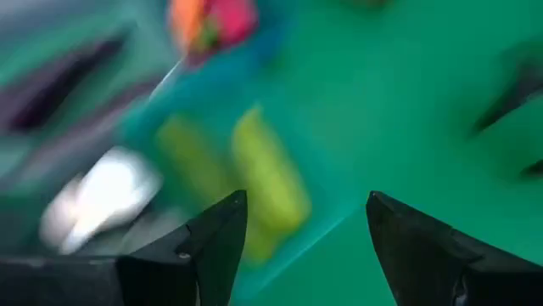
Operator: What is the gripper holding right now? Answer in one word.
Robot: Nothing
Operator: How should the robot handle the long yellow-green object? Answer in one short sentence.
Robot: Close the jaws gently across its narrow width so it isn't squashed.
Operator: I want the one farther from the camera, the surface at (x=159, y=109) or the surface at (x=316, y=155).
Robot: surface at (x=316, y=155)
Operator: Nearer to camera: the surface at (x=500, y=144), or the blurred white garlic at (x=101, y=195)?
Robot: blurred white garlic at (x=101, y=195)
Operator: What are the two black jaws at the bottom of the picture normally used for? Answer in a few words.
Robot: Gripping and picking up objects
